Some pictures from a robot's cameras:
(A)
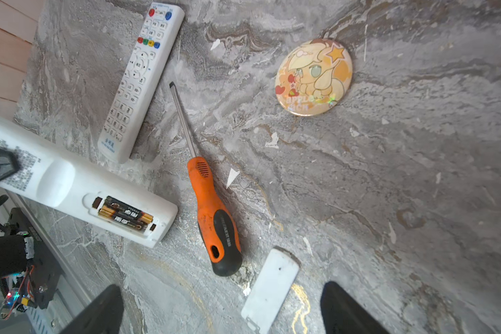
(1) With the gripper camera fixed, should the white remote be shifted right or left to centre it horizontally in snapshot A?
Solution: Right
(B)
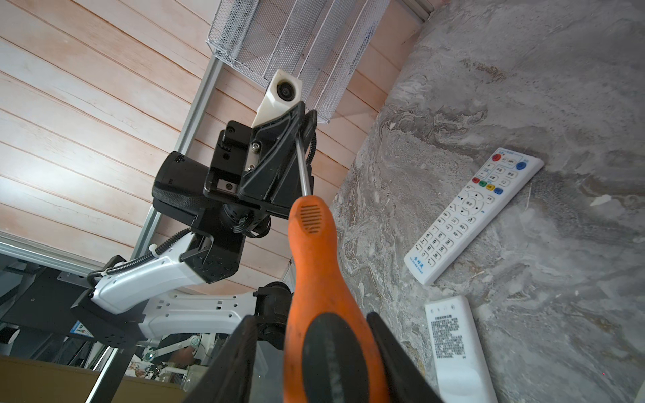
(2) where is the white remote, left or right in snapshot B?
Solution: Right
